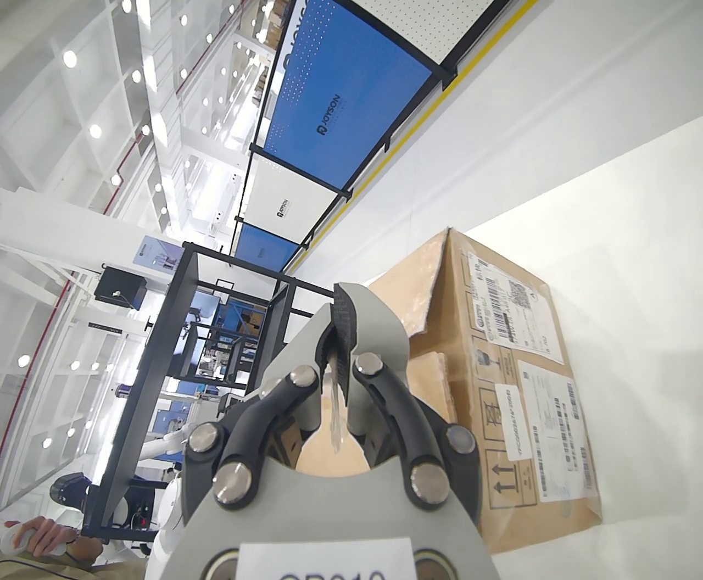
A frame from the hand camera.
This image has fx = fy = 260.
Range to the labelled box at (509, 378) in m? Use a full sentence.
From the lens, the labelled box at (509, 378) is about 0.19 m away.

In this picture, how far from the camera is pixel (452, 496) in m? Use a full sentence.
From where the picture was taken, pixel (452, 496) is about 0.06 m away.

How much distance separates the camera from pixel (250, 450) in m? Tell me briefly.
The range from the camera to pixel (250, 450) is 0.06 m.

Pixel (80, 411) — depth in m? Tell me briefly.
The camera's distance to pixel (80, 411) comes out to 4.16 m.

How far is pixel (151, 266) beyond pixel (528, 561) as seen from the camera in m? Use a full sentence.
The depth gap between pixel (528, 561) and the farther pixel (151, 266) is 3.38 m.

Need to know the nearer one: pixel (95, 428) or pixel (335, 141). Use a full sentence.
Of pixel (95, 428) and pixel (335, 141), the camera is closer to pixel (335, 141).

